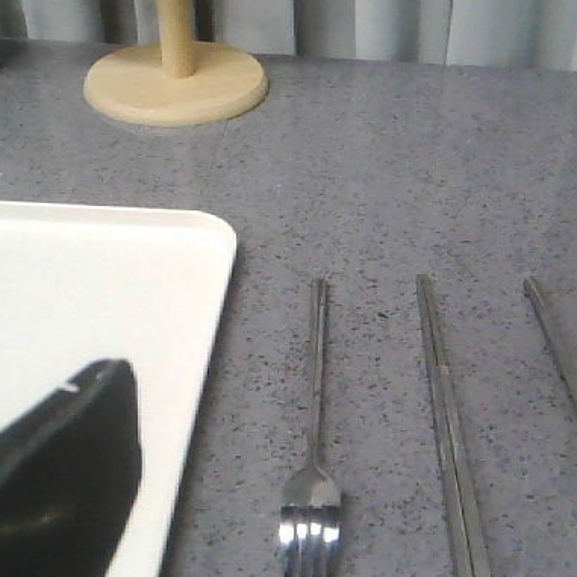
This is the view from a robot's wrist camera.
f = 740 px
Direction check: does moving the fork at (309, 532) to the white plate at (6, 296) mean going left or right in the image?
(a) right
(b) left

b

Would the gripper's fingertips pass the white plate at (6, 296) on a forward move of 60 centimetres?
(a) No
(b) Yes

b

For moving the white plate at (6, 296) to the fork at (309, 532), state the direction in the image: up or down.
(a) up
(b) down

b

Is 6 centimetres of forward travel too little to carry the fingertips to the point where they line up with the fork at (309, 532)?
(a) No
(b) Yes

b

